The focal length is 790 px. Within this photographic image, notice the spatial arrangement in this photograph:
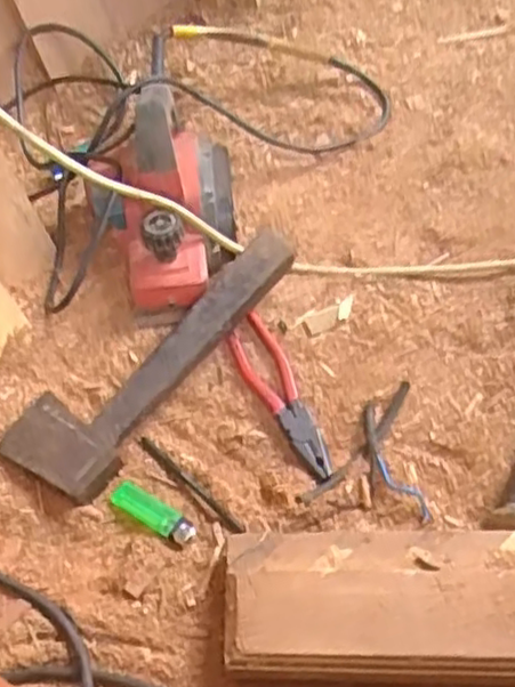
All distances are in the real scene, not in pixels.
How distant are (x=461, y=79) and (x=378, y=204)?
0.759 ft

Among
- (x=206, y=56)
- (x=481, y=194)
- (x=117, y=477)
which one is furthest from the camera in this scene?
(x=206, y=56)

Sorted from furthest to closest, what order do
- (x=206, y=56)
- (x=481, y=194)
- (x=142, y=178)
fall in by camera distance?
(x=206, y=56) → (x=481, y=194) → (x=142, y=178)

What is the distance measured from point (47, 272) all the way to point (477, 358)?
17.82 inches

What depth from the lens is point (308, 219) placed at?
91.0 cm

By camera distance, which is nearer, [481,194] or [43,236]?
[43,236]

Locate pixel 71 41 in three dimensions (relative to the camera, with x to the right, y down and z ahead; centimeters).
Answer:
(-23.9, -38.2, 103.8)

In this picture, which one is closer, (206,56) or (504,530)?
(504,530)

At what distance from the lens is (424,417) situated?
758 millimetres

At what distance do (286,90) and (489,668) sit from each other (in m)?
0.729

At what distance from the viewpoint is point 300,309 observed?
2.713 feet

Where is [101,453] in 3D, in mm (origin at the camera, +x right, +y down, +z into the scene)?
(-143, 101, 710)

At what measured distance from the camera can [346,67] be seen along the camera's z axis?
1040 millimetres

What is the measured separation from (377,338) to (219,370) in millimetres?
159

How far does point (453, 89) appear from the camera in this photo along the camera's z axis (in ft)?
3.359

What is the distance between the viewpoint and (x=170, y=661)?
630 mm

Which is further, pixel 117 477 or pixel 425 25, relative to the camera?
pixel 425 25

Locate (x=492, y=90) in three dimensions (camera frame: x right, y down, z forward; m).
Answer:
(0.282, -0.303, 1.026)

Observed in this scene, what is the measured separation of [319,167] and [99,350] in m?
0.348

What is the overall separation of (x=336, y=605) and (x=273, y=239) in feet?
1.235

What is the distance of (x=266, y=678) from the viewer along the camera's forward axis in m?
0.619

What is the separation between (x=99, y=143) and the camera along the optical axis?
93.3cm

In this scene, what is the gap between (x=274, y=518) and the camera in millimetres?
691
